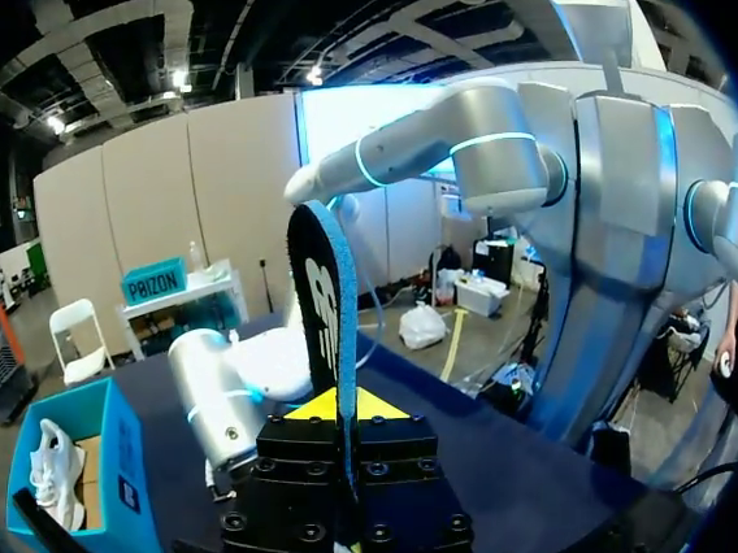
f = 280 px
- distance camera to pixel <341, 49>: 4872 millimetres
- far object pixel <300, 340> vs pixel <581, 322>: pixel <581, 322>
- pixel <550, 440> z-depth: 358 millimetres
- straight-line distance pixel <581, 322> to pixel <550, 440>: 339 millimetres
- pixel <415, 482> z-depth: 61 millimetres
- distance from pixel <170, 214> to pixel <341, 49>: 6047 millimetres
- pixel <170, 214> distance to camera: 1526 millimetres
